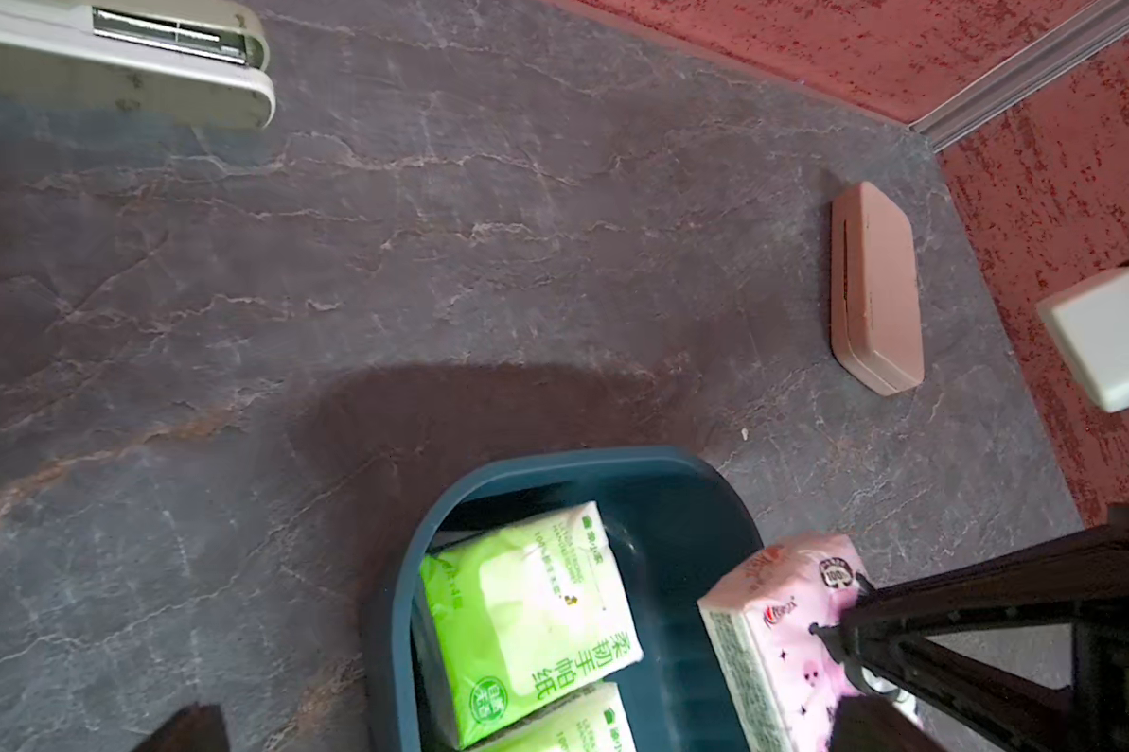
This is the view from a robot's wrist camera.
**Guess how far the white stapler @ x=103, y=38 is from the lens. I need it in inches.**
About 8.9 inches

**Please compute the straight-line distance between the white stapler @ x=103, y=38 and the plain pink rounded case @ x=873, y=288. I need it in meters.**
About 0.475 meters

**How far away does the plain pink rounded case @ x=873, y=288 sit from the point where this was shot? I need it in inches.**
About 18.5 inches

